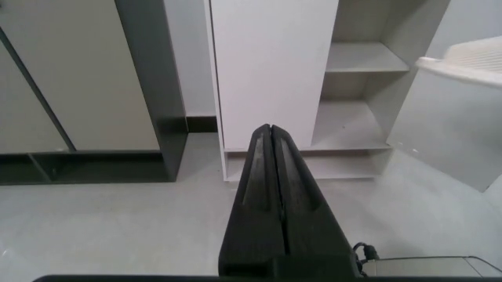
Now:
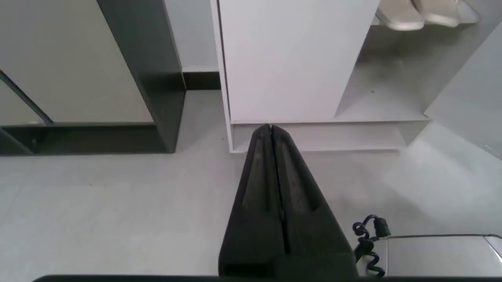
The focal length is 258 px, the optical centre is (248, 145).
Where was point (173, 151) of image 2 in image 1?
[174, 180]
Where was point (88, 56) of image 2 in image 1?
[116, 92]
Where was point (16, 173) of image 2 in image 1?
[32, 198]
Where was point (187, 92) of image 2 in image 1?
[189, 134]
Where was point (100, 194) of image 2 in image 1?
[105, 216]
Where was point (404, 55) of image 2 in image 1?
[367, 100]
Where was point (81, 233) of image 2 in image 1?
[84, 250]
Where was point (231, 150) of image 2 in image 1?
[225, 178]
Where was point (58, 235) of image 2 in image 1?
[63, 252]
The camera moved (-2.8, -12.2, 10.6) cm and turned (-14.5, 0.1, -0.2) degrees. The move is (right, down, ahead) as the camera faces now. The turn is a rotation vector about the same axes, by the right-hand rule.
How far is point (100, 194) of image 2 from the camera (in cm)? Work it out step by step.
In image 1: (105, 216)
Lens distortion: small
With the camera's turn undone = (105, 216) rotated by (14.5, -0.1, 0.2) degrees = (109, 149)
Shift in y = 149 - 194 = -45 px
Pixels from centre = 149 - 145 = 4 px
Depth = (focal length · move down - pixels from centre · move ahead) / shift = (258 · (-12.2) - 4 · 10.6) / (-45) = (-3147.6 - 42.4) / (-45) = -3190 / (-45) = 70.9 cm
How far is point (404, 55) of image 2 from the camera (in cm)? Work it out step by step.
In image 1: (367, 100)
Lens distortion: small
With the camera's turn undone = (367, 100) rotated by (14.5, -0.1, 0.2) degrees = (376, 29)
Shift in x = 376 - 404 = -28 px
Pixels from centre = 376 - 248 = 128 px
Depth = (focal length · move right - pixels from centre · move ahead) / shift = (258 · (-2.8) - 128 · 10.6) / (-28) = (-722.4 - 1356.8) / (-28) = -2079.2 / (-28) = 74.3 cm
